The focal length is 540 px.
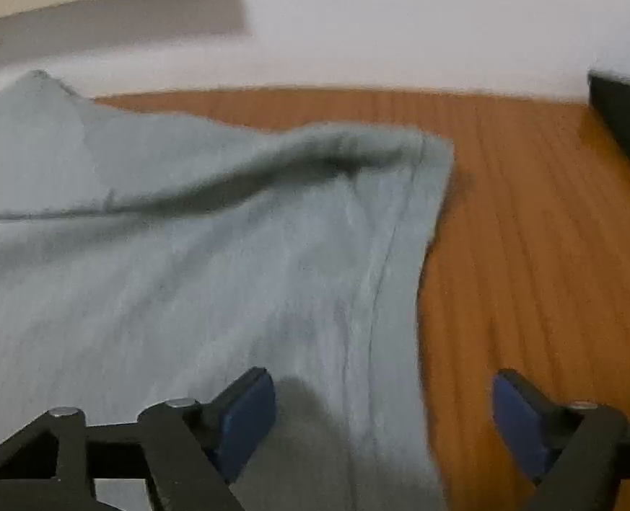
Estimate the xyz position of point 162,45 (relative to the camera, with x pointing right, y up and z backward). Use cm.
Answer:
(-11.4, 15.1, -35.9)

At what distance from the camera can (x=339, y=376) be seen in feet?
0.561

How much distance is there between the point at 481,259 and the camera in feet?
0.715

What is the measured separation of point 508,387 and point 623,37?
314 mm

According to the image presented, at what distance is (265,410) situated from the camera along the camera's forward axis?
0.133 m

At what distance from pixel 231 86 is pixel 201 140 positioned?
10.8 centimetres

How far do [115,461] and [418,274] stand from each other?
0.473ft

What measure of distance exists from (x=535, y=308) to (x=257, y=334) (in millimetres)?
105

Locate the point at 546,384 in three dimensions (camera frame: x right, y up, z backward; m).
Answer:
(0.078, -0.044, -0.167)

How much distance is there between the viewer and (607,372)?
16.7cm

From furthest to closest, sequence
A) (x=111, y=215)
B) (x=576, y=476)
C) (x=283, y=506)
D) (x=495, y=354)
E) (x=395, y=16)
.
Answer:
(x=395, y=16)
(x=111, y=215)
(x=495, y=354)
(x=283, y=506)
(x=576, y=476)

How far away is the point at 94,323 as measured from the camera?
19.5 centimetres

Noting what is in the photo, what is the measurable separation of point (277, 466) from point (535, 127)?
263 mm

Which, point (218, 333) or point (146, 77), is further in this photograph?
point (146, 77)

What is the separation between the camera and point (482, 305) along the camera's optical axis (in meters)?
0.198

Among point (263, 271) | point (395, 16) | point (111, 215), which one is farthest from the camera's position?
point (395, 16)

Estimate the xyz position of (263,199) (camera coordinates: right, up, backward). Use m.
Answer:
(-0.024, 0.026, -0.246)

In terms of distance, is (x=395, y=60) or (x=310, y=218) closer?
(x=310, y=218)

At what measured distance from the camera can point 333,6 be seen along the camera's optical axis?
12.99 inches

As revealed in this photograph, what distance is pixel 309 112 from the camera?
13.28 inches

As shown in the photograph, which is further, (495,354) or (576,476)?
(495,354)

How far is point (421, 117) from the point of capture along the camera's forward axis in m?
0.324

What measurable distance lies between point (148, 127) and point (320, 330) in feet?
0.597
